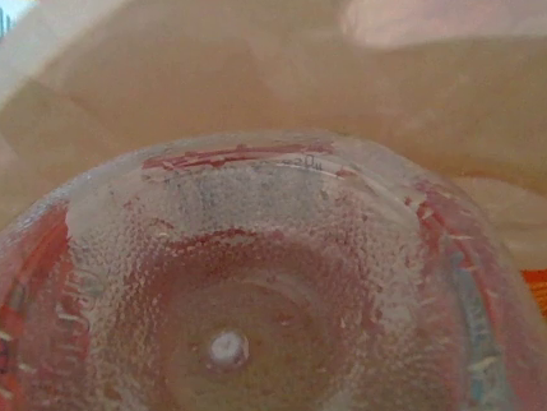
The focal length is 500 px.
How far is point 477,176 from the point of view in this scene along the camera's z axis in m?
0.21

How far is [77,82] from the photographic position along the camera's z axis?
0.383ft

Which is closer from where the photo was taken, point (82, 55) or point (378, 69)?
point (82, 55)

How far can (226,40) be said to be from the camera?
0.422 ft

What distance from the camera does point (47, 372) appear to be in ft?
0.21

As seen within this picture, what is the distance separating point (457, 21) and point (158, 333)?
0.378 ft

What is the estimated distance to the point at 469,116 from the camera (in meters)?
0.17

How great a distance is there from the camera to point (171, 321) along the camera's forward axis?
0.08 metres

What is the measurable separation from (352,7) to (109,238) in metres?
0.09

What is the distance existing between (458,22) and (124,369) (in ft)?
0.40

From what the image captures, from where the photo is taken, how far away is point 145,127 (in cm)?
13.4

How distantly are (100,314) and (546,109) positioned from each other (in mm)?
152

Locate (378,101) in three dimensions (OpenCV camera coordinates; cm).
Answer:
(3.3, -3.4, 16.3)

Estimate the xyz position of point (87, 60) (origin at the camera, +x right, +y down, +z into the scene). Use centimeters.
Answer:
(-4.4, -3.5, 11.5)

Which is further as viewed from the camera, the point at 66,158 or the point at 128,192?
the point at 66,158

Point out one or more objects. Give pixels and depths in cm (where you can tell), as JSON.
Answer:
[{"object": "orange-labelled bottle", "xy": [529, 249]}, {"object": "red label", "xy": [50, 308], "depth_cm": 6.9}]

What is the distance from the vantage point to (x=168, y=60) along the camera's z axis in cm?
12.5

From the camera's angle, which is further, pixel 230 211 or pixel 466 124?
pixel 466 124
